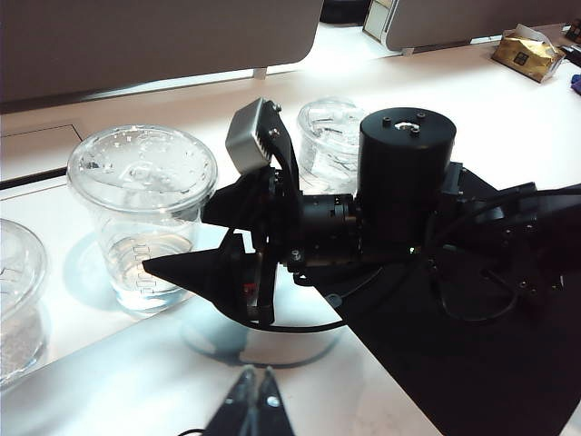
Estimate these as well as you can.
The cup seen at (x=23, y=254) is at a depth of 254 millimeters.
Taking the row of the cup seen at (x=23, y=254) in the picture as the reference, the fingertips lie below it.
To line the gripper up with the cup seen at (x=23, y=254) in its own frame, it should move 161 millimeters to the left and 63 millimeters down.
